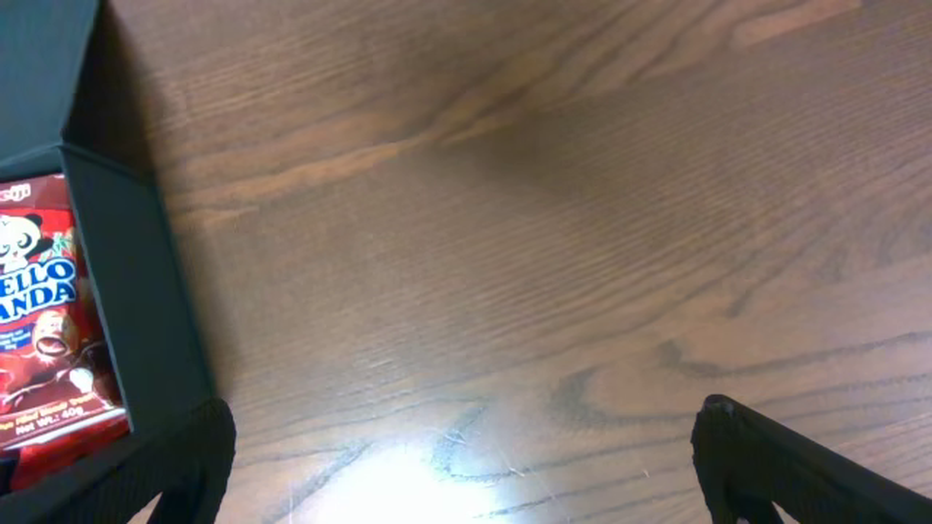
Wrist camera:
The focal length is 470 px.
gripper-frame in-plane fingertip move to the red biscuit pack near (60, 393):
Left by 8.2 inches / down by 3.7 inches
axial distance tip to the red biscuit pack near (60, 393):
4.7 inches
